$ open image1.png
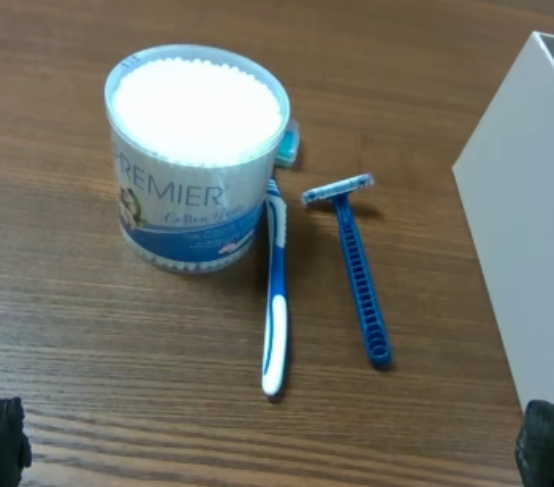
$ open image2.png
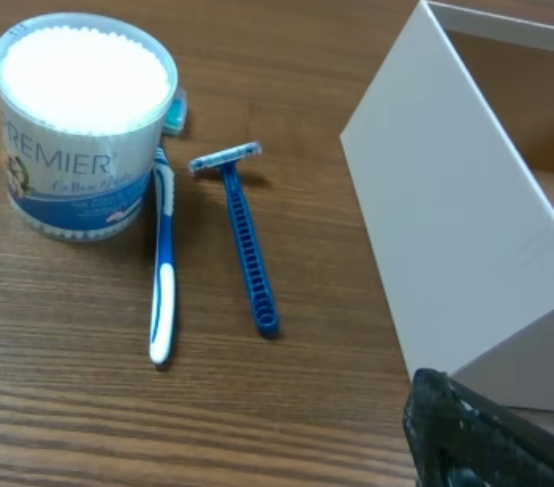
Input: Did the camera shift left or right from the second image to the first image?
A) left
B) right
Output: A
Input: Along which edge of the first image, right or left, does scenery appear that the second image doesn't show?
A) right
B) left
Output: B
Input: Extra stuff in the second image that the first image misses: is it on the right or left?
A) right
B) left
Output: A
